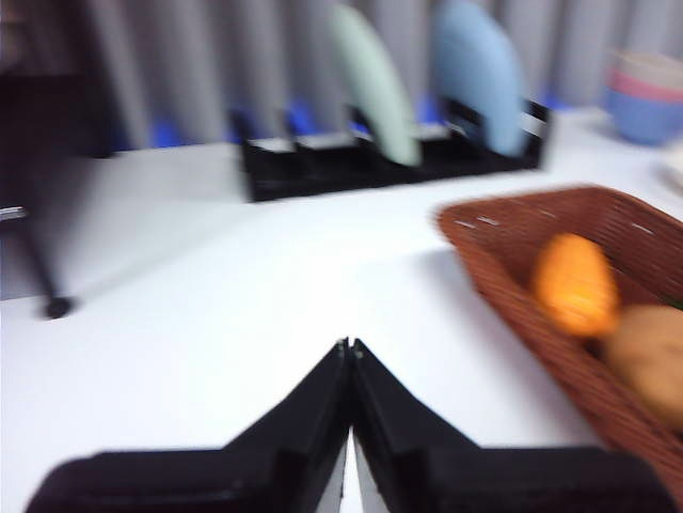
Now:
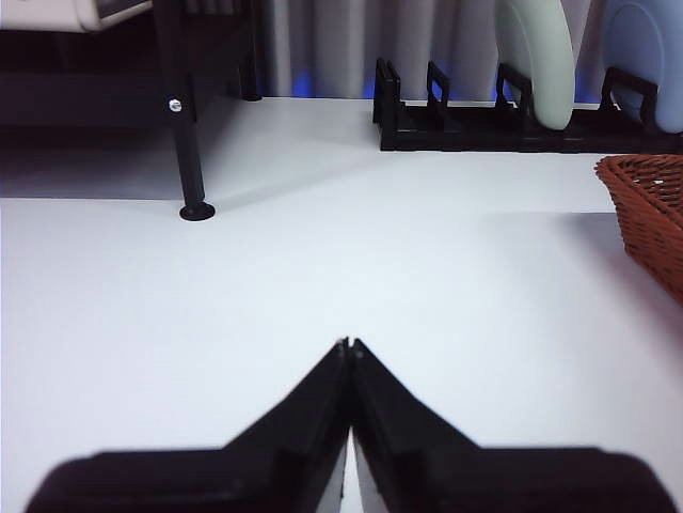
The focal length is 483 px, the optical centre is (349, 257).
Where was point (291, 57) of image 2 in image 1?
[145, 107]
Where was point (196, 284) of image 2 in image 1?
[66, 397]
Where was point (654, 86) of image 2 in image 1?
[481, 115]
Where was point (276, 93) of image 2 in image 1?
[135, 144]
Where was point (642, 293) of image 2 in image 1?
[484, 322]
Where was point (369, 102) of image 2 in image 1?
[232, 147]
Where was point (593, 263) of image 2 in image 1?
[444, 299]
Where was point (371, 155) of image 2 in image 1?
[240, 208]
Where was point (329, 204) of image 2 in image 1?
[200, 274]
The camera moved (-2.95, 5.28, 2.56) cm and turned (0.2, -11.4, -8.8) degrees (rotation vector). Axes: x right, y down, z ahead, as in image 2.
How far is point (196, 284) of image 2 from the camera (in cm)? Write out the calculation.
Same point in image 1: (66, 397)
Lens distortion: small
Without the rotation = (66, 397) rotated by (-0.2, 11.4, 8.8) degrees = (167, 352)
Parallax in y = 352 − 284 = 68 px
Pixels from centre = 352 − 257 = 95 px
Depth = (focal length × move down − pixels from centre × move ahead) / parallax = (483 × 5.28 − 95 × 2.56) / 68 = (2550.24 − 243.2) / 68 = 2307.04 / 68 = 33.9 cm
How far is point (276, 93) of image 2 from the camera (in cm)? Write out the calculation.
Same point in image 1: (135, 144)
Lens distortion: small
Without the rotation = (135, 144) rotated by (-0.2, 11.4, 8.8) degrees = (260, 130)
Parallax in y = 130 − 93 = 37 px
Pixels from centre = 130 − 257 = -127 px
Depth = (focal length × move down − pixels from centre × move ahead) / parallax = (483 × 5.28 − (-127) × 2.56) / 37 = (2550.24 − (-325.12)) / 37 = 2875.36 / 37 = 77.7 cm
